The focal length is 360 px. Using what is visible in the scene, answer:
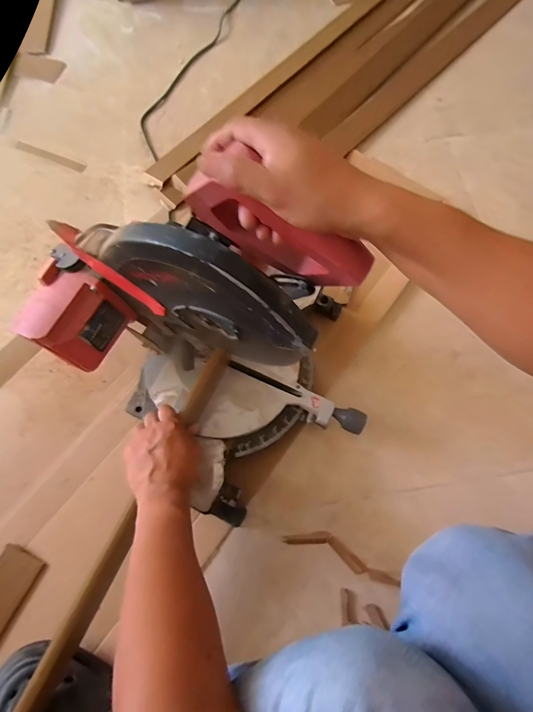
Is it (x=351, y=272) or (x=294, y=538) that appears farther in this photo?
(x=294, y=538)

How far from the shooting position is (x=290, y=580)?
567mm

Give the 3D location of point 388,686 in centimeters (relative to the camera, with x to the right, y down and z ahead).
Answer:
(6.6, 18.0, 19.6)

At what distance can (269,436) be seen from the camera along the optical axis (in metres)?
0.590

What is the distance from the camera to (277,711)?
21.3 cm

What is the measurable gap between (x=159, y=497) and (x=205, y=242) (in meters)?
0.284

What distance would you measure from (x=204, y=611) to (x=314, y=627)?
355 millimetres

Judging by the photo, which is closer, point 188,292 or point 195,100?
point 188,292

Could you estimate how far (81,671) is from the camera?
1.596 feet

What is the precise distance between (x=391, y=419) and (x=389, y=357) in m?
0.115

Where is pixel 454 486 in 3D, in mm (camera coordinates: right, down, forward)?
(322, 222, 614)

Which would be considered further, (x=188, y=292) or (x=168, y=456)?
(x=168, y=456)

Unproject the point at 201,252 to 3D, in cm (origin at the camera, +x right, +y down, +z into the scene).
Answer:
(-5.5, -8.8, 30.3)

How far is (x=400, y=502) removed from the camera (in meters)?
0.611

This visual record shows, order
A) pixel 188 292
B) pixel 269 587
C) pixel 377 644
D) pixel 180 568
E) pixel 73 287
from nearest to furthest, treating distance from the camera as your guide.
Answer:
pixel 377 644
pixel 180 568
pixel 188 292
pixel 73 287
pixel 269 587

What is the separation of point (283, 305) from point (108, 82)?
95.7 centimetres

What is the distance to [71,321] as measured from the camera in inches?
17.53

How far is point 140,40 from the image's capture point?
0.971m

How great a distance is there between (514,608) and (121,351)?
64.5 cm

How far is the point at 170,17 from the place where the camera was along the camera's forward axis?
100.0cm

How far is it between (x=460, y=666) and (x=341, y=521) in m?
0.378

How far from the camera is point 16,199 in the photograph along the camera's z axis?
0.792 m

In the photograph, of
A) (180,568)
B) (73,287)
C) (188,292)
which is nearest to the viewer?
(180,568)
